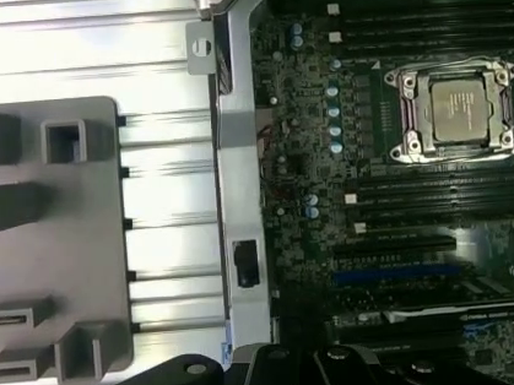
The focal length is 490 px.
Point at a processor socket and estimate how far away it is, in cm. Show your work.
Location: (456, 103)
Opposite edges: (401, 114), (510, 107)
Size in the image = √((510 − 401)² + (114 − 107)²) = 109 px
Real size ≈ 8.2 cm
Depth = focal length × real size ÷ size in the image = 490 × 8.2 ÷ 109 = 36.9 cm
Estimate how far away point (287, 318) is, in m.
0.151
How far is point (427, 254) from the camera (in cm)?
35.6
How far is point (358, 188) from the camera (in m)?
0.354
